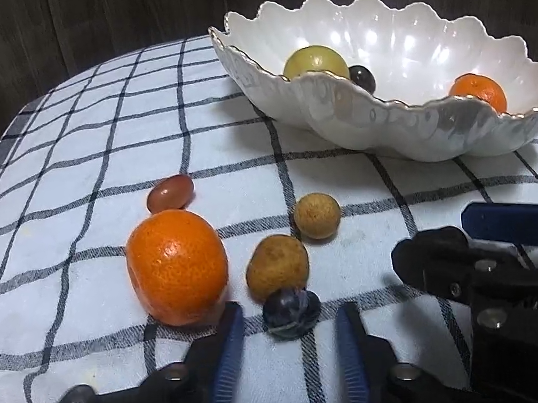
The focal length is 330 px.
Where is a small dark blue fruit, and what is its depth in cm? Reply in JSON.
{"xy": [292, 311], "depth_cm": 11.4}
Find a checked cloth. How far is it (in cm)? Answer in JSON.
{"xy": [33, 311], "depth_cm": 12.5}
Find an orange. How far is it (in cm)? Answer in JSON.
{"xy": [176, 258], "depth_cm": 10.6}
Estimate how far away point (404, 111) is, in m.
0.132
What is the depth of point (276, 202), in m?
0.176
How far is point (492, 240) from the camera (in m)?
0.134
